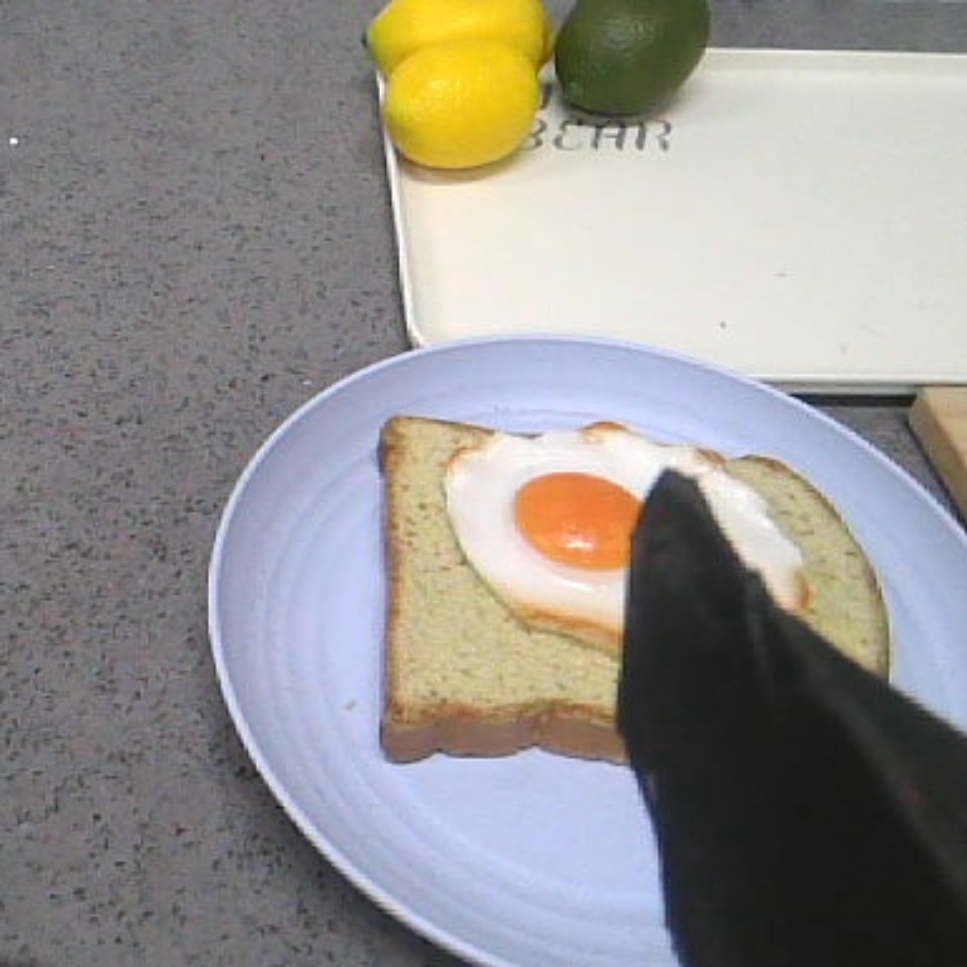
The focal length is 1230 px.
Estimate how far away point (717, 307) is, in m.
0.498
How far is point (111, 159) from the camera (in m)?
0.575
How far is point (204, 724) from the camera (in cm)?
34.5
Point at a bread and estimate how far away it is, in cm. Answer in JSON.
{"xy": [480, 684], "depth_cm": 32.8}
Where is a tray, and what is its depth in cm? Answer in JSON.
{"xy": [832, 219], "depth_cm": 55.1}
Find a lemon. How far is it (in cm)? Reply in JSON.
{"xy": [458, 99], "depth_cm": 53.8}
